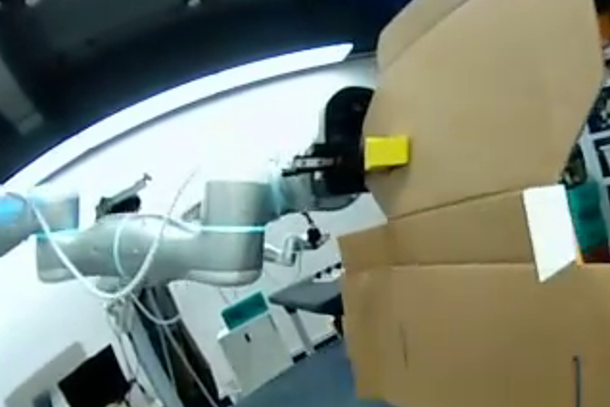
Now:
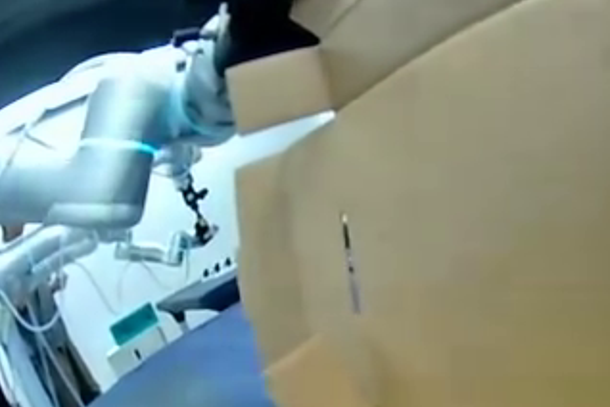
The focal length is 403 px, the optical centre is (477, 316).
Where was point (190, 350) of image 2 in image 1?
[328, 367]
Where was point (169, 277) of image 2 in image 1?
[282, 274]
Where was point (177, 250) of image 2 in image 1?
[291, 252]
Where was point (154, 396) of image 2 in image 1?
[308, 402]
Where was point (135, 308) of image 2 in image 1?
[246, 296]
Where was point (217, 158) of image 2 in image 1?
hidden
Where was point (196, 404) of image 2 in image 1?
out of view
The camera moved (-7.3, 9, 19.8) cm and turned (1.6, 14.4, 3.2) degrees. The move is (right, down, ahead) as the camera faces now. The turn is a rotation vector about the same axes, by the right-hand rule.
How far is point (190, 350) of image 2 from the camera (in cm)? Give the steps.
Same point in image 1: (328, 367)
Lens distortion: too large to triangulate
Estimated depth ≈ 40.9 cm
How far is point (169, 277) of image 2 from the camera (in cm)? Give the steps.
Same point in image 1: (282, 274)
Lens distortion: too large to triangulate
Estimated depth ≈ 207.0 cm
